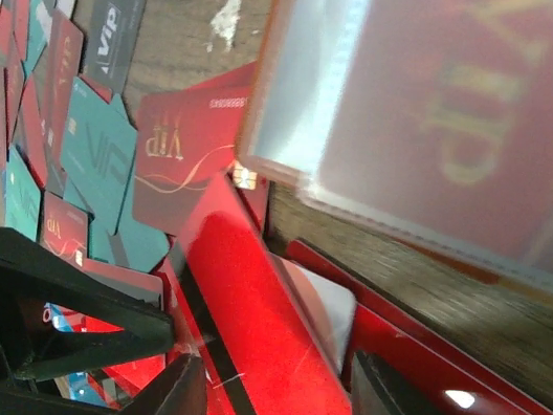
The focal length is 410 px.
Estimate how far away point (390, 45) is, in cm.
6.1
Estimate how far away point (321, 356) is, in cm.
10.6
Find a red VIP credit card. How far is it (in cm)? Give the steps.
Location: (0, 144)
Edges: (1, 67), (1, 170)
Span in the image = 170 - 67 = 103 px
Real span ≈ 9.2 cm
Distance from the camera = focal length * real span / span in the image = 410 * 9.2 / 103 = 36.6 cm
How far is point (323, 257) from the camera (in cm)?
10.9
